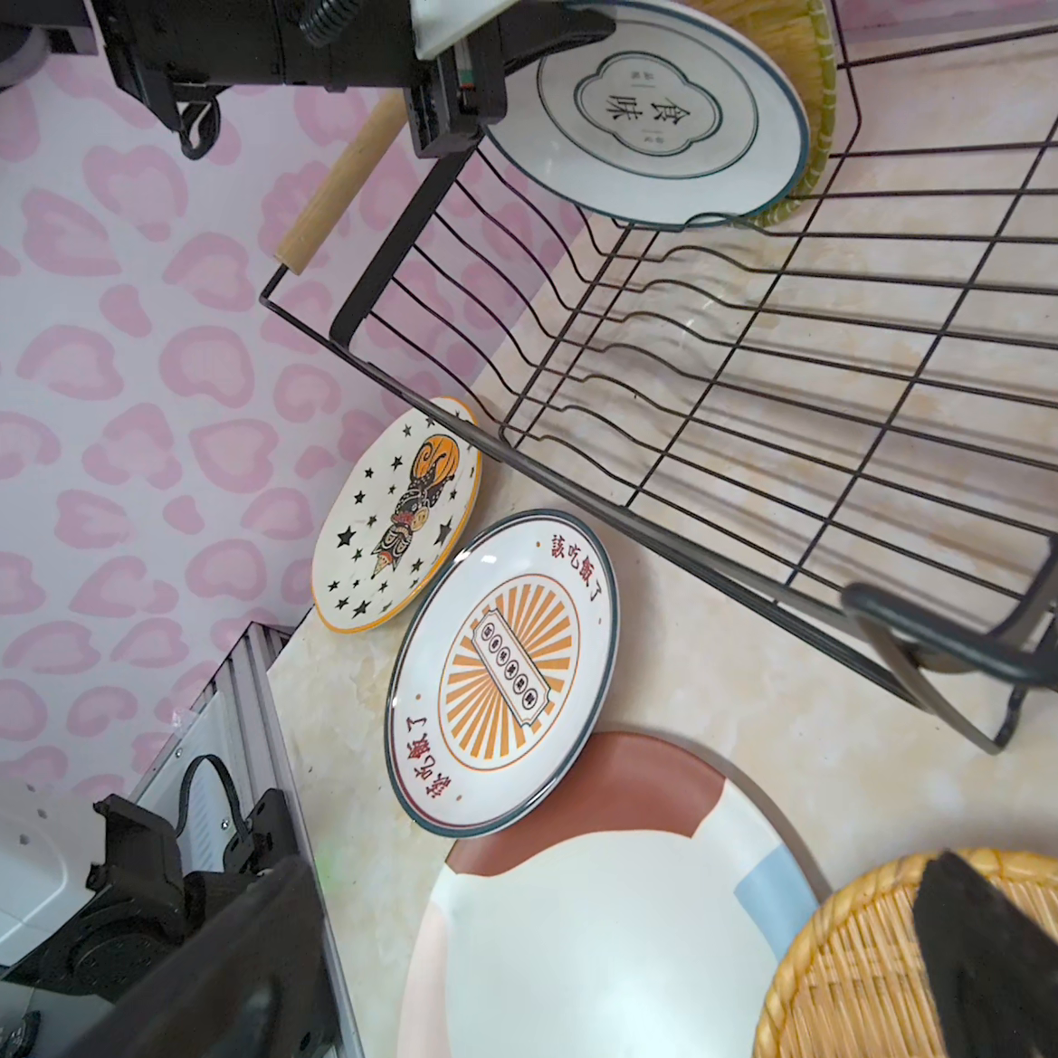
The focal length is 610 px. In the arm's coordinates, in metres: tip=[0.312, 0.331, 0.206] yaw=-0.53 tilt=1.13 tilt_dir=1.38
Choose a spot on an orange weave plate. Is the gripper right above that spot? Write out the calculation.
Orange weave plate: pixel (878, 986)
Going straight down, the gripper lands at: (902, 925)
Gap right in the picture ≈ -0.009 m
Gap up in the picture ≈ -0.018 m
Picture right, in the arm's axes = (cos(yaw), sin(yaw)) = (cos(-0.53), sin(-0.53)) = (0.863, -0.506)
Picture up, in the arm's axes = (-sin(yaw), cos(yaw)) = (0.506, 0.863)
Move = gap right · picture right + gap up · picture up = -0.009 · (0.863, -0.506) + (-0.018) · (0.506, 0.863) = (-0.017, -0.011) m
Goal = tip + move = (0.312, 0.331) + (-0.017, -0.011) = (0.295, 0.320) m
Length of the move = √((-0.017)² + (-0.011)²) = 0.02025 m
Lined up (within 0.02 m)? 0.02025 ≥ 0.02, so no
